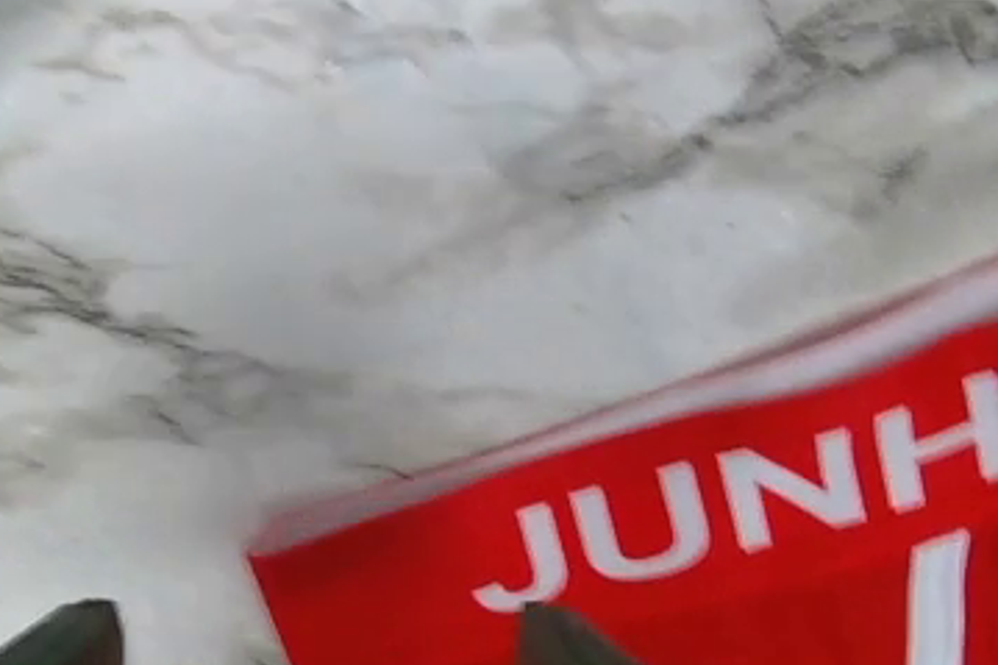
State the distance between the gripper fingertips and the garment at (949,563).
Approximately 11.4 centimeters.
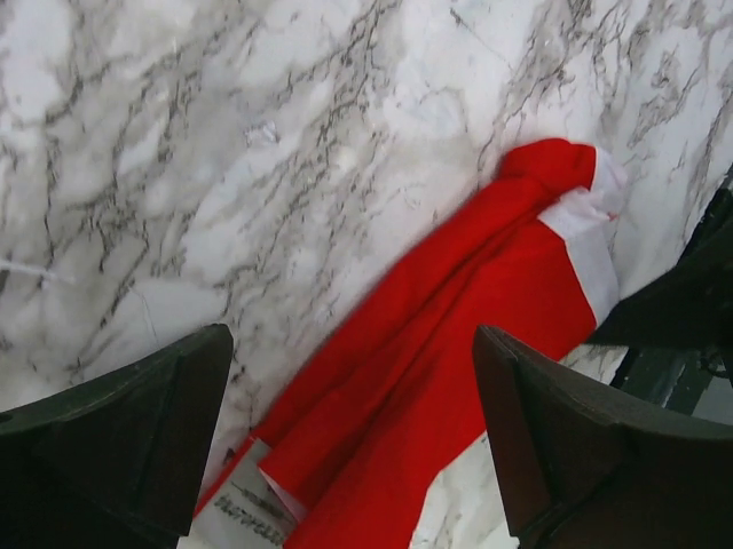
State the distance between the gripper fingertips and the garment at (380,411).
Approximately 4.7 centimeters.
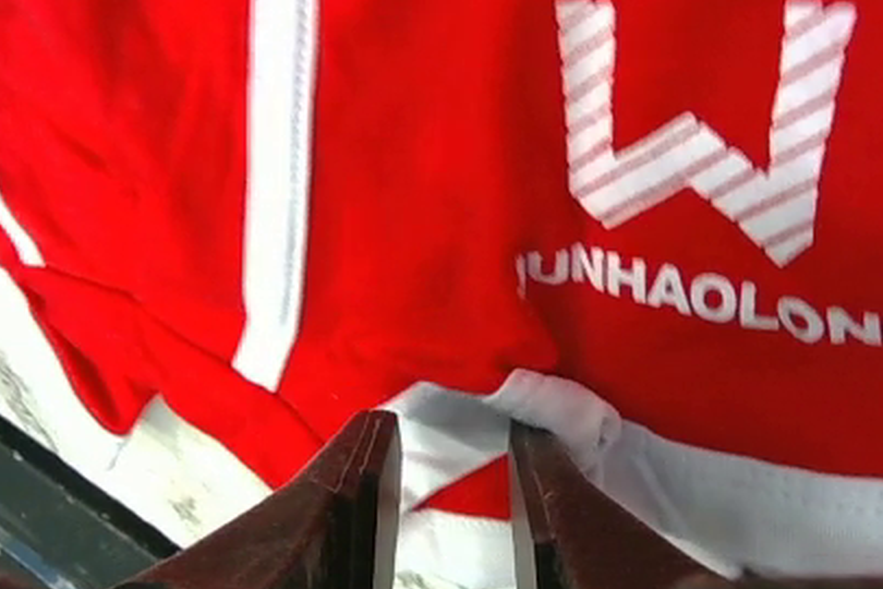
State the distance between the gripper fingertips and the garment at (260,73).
Approximately 6.6 centimeters.
